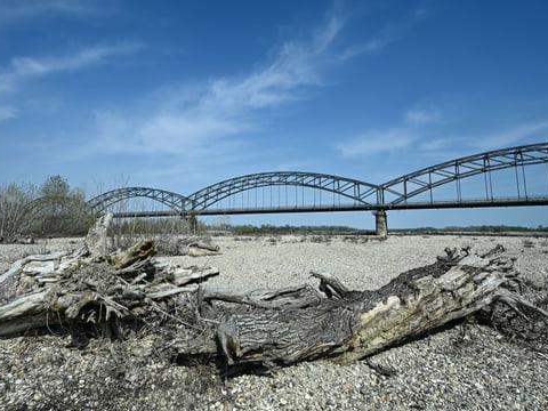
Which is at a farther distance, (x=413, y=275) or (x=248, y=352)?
(x=413, y=275)

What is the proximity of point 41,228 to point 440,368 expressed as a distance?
3286cm

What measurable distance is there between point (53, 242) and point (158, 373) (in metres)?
22.0

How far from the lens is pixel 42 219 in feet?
84.8

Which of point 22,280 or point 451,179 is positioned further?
point 451,179

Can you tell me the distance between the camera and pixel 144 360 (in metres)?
3.68

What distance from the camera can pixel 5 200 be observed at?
22.1m

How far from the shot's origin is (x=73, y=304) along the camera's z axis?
11.9ft

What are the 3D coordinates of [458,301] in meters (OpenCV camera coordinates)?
(2.68, 1.42, 4.49)

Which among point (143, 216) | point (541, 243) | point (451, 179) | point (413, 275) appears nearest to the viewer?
point (413, 275)

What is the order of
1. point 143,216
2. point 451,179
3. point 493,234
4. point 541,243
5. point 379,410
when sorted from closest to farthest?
point 379,410
point 143,216
point 541,243
point 493,234
point 451,179

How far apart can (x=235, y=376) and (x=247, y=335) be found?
552mm

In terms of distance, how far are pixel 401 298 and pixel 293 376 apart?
176cm

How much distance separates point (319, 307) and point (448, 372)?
1.69 m

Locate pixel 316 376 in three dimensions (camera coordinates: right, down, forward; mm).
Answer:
(497, 2022, 3551)

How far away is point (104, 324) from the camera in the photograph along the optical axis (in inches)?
160

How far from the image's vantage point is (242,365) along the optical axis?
355 cm

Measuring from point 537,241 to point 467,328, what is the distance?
2605 centimetres

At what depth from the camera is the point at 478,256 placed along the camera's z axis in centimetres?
532

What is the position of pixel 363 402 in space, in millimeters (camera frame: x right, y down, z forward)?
(932, 2073, 3177)

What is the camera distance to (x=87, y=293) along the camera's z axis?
146 inches

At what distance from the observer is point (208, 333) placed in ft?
12.2
